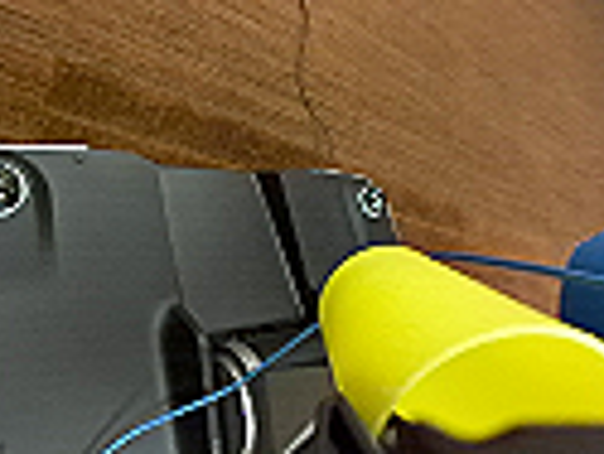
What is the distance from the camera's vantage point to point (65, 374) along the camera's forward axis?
0.396m

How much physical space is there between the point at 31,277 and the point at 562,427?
0.434 m

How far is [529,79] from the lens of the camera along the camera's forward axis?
67.80 inches

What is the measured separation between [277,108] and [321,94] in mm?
136

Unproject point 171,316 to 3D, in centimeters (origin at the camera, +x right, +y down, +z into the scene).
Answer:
(-13.8, 9.5, 45.6)

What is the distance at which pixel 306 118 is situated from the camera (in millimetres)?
1013

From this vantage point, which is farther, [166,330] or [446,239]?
[446,239]

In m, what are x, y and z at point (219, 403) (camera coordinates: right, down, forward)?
(-0.077, 0.164, 0.403)

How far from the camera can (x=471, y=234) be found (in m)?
1.321

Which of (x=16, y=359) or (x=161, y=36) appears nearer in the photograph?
(x=16, y=359)

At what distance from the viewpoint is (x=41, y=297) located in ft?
1.322

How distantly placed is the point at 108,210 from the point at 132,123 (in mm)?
391

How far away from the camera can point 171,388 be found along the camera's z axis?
16.87 inches

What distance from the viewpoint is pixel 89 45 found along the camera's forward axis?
0.766 meters

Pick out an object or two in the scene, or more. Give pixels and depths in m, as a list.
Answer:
- yellow bowl (451, 350): 0.153 m

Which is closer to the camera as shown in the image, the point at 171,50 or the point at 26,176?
the point at 26,176

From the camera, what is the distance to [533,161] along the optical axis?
1640mm

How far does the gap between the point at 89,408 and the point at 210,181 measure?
338 mm
